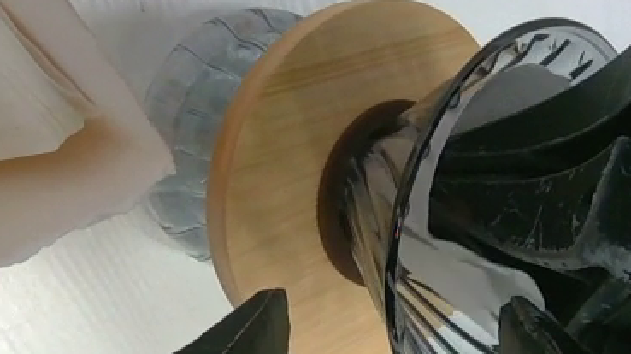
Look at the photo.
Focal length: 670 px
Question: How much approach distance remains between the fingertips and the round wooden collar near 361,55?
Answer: Roughly 7.9 cm ahead of the tips.

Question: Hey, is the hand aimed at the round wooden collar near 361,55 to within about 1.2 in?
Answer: yep

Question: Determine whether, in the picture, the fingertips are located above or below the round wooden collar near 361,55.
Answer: The fingertips appear below the round wooden collar near 361,55 in the picture.

